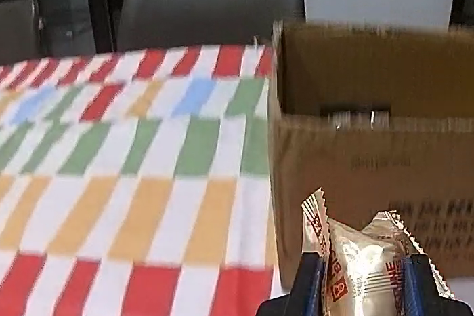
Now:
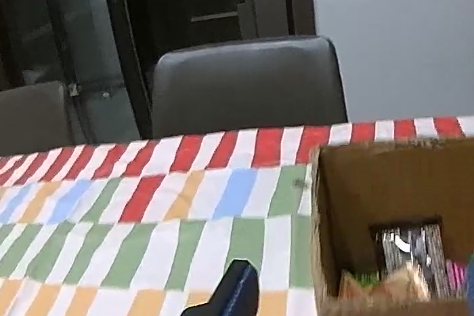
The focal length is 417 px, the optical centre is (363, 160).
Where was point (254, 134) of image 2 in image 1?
[216, 50]
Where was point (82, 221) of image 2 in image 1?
[43, 121]
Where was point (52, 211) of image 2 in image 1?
[14, 114]
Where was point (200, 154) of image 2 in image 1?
[162, 65]
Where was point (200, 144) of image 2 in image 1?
[164, 56]
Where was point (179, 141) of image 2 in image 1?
[143, 54]
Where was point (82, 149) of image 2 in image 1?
[48, 62]
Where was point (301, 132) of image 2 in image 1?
[262, 51]
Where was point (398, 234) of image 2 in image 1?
[349, 115]
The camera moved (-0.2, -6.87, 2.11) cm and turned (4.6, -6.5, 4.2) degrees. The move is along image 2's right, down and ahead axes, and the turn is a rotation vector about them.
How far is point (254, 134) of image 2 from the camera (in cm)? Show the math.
In image 1: (216, 50)
Lens distortion: too large to triangulate
Estimated depth ≈ 65.1 cm
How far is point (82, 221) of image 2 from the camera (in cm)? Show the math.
In image 1: (43, 121)
Lens distortion: too large to triangulate
Estimated depth ≈ 47.1 cm
